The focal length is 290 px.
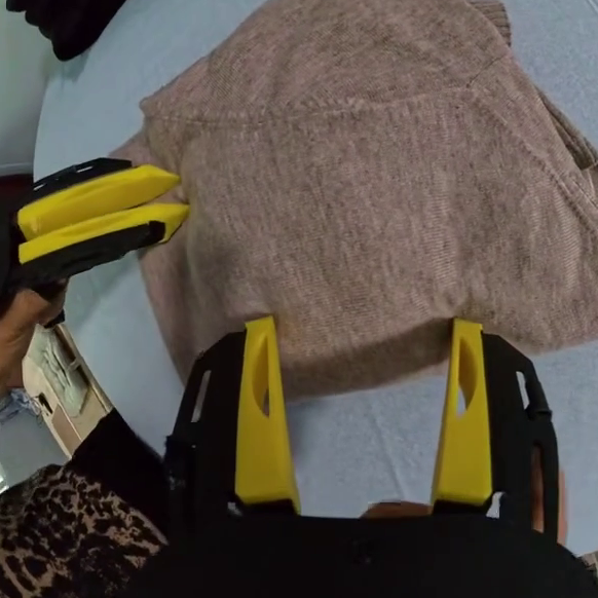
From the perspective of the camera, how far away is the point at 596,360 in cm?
13.9

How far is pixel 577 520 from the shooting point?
0.511ft

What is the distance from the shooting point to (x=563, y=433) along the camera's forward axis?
0.158 m

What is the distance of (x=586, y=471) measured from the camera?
150mm

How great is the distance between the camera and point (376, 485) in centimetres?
24.2

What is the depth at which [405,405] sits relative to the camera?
0.216m

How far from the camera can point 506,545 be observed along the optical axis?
0.031 metres

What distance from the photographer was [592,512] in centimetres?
14.6

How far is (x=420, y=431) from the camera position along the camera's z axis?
21.5cm
